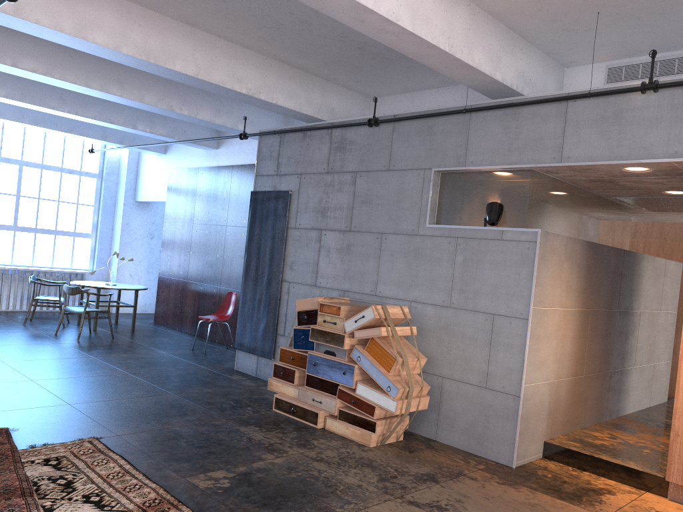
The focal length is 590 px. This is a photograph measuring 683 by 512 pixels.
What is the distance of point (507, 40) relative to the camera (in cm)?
544

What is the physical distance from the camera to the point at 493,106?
218 inches

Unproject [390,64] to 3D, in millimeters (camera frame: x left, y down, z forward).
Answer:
(-270, -2338, 6746)

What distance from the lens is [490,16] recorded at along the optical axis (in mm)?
5212

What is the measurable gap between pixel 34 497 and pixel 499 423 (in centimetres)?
371

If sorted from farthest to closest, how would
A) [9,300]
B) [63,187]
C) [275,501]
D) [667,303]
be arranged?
1. [63,187]
2. [9,300]
3. [667,303]
4. [275,501]

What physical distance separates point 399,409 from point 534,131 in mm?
2791

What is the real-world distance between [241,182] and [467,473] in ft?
22.4

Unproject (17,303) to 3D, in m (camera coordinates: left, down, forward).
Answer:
(6.91, 0.69, 11.70)

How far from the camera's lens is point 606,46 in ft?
18.4

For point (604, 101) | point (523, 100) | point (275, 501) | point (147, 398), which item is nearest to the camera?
point (275, 501)

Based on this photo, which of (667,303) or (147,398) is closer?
(147,398)

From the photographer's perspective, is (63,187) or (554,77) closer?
(554,77)

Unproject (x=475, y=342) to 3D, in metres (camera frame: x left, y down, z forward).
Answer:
(-1.04, 0.70, 5.63)

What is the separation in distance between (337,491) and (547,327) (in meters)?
2.51

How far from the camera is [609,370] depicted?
6.72 m

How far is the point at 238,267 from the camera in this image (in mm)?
10131

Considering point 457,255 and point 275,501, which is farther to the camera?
point 457,255

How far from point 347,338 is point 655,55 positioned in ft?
11.7

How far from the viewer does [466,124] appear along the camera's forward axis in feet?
19.2

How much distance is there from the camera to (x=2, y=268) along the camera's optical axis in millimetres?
11450

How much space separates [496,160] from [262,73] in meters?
3.05

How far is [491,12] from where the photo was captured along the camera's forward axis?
202 inches
